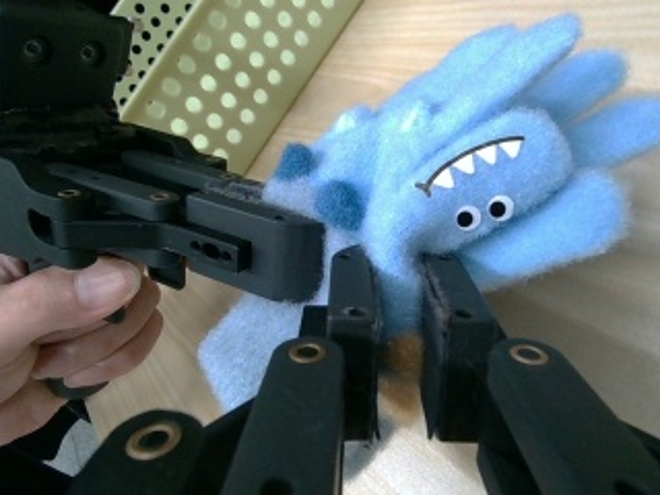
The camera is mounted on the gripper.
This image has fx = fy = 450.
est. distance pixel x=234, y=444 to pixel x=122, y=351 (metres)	0.151
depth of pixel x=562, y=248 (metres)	0.083
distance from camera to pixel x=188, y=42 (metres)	0.242
